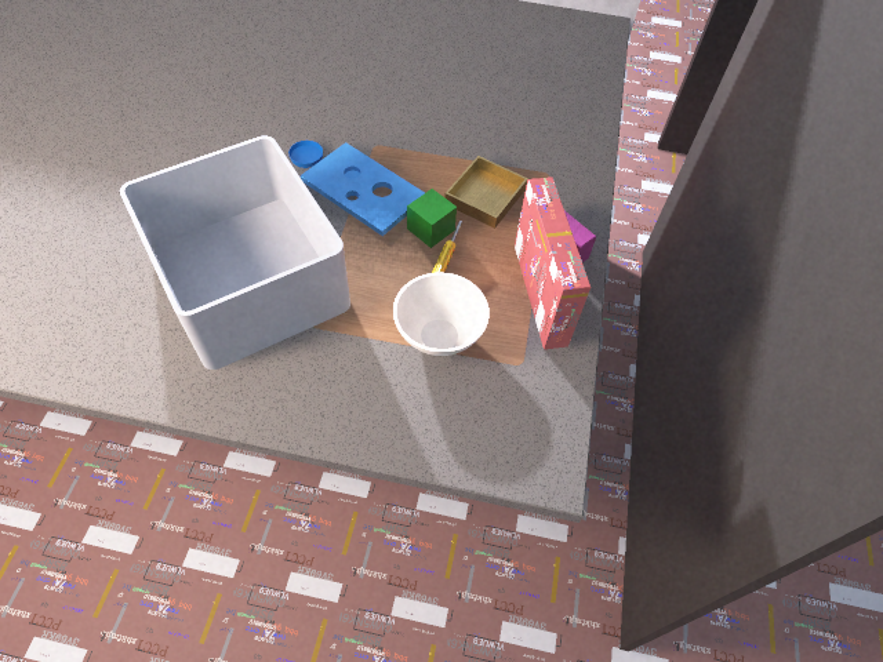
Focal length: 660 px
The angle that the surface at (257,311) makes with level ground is 90°.
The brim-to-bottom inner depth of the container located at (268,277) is 13 cm.
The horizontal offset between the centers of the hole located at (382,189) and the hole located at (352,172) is 7 cm.
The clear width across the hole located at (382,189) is 4 cm.
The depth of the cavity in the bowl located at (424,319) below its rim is 6 cm.
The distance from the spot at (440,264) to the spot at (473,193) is 18 cm.
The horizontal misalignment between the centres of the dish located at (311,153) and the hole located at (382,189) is 17 cm.
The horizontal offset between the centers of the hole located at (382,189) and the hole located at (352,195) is 5 cm.
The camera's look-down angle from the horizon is 57°.
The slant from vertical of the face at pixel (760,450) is 0°.
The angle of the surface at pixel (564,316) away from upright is 0°.
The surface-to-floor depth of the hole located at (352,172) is 1 cm.
